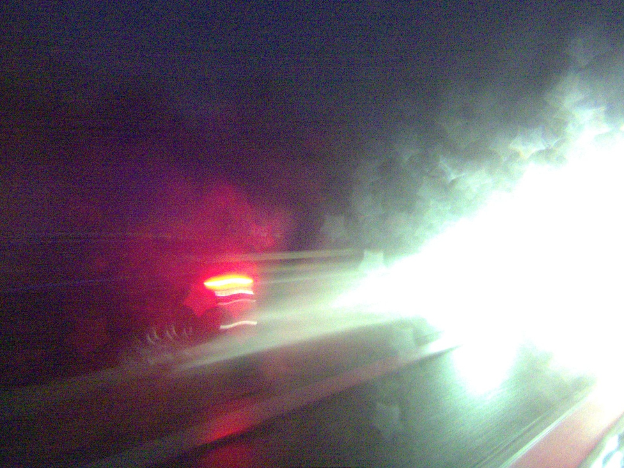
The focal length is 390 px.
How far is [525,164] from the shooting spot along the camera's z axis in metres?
55.1

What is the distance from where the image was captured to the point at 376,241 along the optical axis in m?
28.2

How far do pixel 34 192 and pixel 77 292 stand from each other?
53.8 feet

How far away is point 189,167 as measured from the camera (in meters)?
19.5

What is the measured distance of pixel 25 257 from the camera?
355 centimetres

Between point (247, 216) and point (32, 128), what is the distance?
40.2 ft

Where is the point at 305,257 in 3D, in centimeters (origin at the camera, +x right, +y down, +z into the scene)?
(-31, 121, 2045)

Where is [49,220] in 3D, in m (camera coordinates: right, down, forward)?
(-11.80, -0.61, 18.01)

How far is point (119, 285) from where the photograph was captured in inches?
149

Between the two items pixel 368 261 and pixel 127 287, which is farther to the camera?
pixel 368 261

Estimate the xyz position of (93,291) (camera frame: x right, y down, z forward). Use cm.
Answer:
(-197, 50, 360)

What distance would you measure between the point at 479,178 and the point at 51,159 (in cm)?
3700

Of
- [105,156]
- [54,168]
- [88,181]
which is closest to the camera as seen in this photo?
[54,168]

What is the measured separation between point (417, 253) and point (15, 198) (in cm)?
2181

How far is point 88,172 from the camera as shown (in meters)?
17.0

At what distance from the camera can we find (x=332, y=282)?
11473mm

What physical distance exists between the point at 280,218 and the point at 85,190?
9.90 m

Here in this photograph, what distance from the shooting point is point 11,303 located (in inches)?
128

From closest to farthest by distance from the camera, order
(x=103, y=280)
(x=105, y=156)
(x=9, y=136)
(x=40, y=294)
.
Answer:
1. (x=40, y=294)
2. (x=103, y=280)
3. (x=9, y=136)
4. (x=105, y=156)

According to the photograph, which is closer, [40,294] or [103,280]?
[40,294]

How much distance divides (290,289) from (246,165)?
13487mm

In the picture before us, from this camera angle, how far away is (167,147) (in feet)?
66.2

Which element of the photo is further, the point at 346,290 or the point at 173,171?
the point at 173,171
